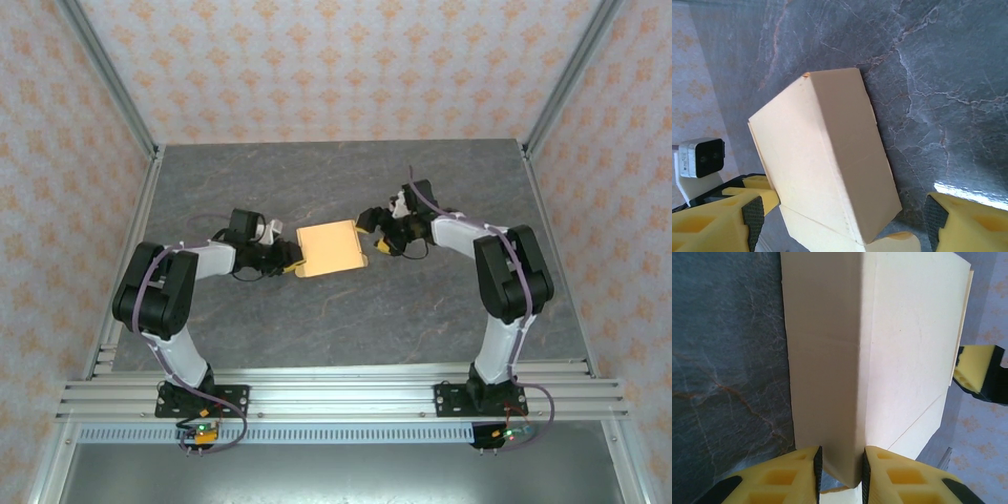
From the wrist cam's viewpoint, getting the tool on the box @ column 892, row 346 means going up.
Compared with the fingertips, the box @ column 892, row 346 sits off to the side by 2.4 cm right.
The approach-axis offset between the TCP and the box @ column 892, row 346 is 2.3 cm.
